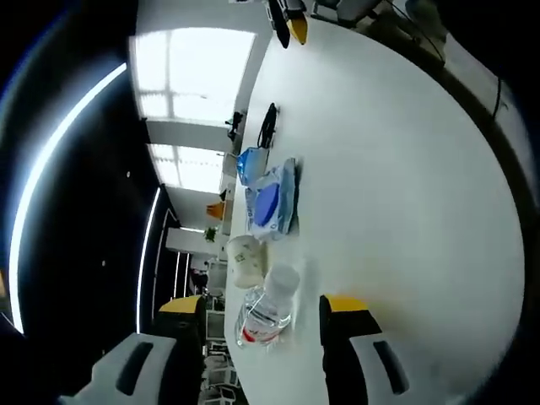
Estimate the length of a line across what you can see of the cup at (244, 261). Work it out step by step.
Real size ~ 6.4 cm
Edge pixels: (228, 264), (261, 259)
Apparent size = sqrt((261 - 228)**2 + (264 - 259)**2) = 33 px
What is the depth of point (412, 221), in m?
0.08
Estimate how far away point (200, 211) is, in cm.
627.4
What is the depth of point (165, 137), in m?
3.06
